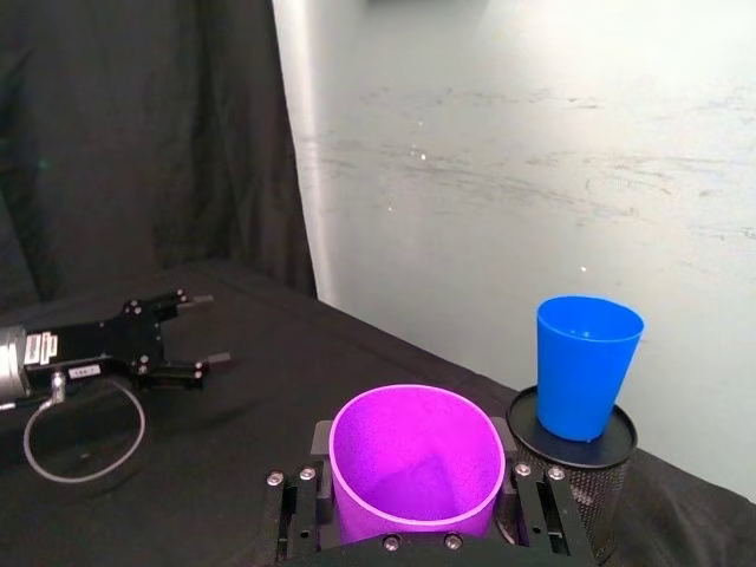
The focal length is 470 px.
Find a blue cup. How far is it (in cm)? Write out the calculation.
Pixel: (573, 390)
Endpoints: (590, 298), (590, 440)
Size in the image = 440 - 298 = 142 px
Physical size ≈ 9.4 cm
Depth = focal length * physical size / size in the image = 470 * 9.4 / 142 = 31.1 cm
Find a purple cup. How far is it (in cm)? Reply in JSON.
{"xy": [416, 451], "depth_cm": 16.7}
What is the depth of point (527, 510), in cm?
12.7
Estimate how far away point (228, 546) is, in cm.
34.2
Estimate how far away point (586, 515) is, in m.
0.299
